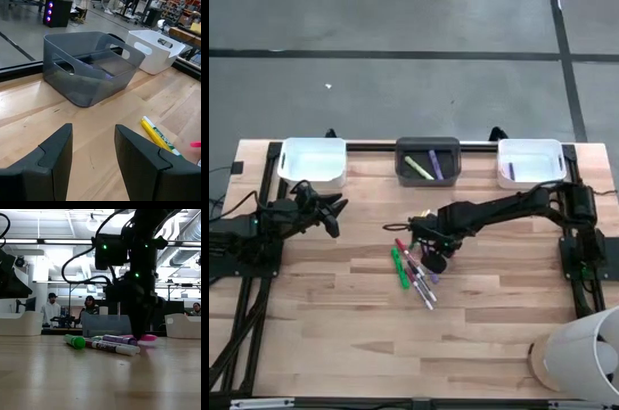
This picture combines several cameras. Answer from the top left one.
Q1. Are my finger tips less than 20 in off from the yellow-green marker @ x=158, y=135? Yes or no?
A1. yes

